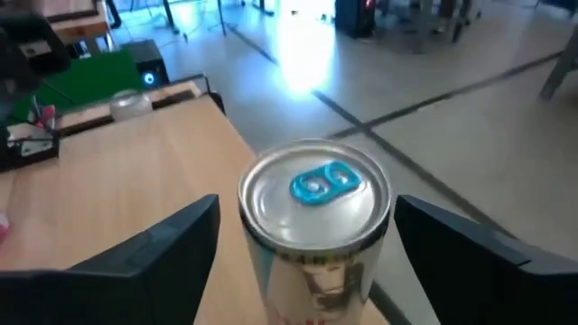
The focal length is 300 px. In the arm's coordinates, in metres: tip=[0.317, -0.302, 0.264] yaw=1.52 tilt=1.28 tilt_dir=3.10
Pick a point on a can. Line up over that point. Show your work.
Can: at (316, 192)
Spot straight below the gripper: (315, 210)
Error right in the picture ≈ -0.001 m
Error up in the picture ≈ -0.005 m, ignoring height (the point only appears above the landing spot because of the viewpoint)
Picture right, in the arm's axes = (cos(yaw), sin(yaw)) = (cos(1.52), sin(1.52)) = (0.051, 0.999)
Picture up, in the arm's axes = (-sin(yaw), cos(yaw)) = (-0.999, 0.051)
Move = error right · picture right + error up · picture up = -0.001 · (0.051, 0.999) + (-0.005) · (-0.999, 0.051) = (0.005, -0.001) m
Target = tip + move = (0.317, -0.302) + (0.005, -0.001) = (0.322, -0.303) m
Distance to move = √(0.005² + (-0.001)²) = 0.005 m
Lined up to begin with (within 0.02 m)? 0.005 < 0.02, so yes
